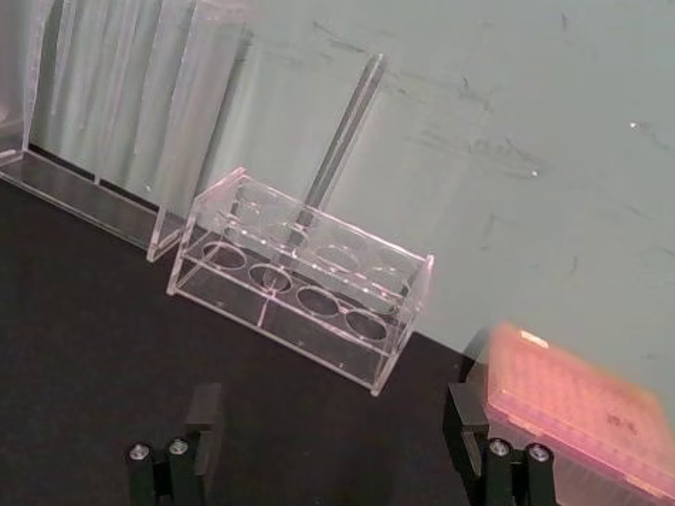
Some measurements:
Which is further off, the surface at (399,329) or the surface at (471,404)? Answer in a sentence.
That's the surface at (399,329).
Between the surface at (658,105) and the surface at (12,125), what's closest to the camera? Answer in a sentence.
That would be the surface at (658,105).
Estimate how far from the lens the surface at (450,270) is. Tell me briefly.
Maybe 0.419 m.
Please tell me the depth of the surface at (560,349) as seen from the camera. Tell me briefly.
Roughly 0.397 m.
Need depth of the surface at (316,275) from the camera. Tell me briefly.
0.435 m.
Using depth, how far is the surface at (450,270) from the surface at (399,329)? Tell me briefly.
~0.059 m
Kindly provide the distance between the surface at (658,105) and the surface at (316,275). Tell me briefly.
Somewhere around 0.253 m.
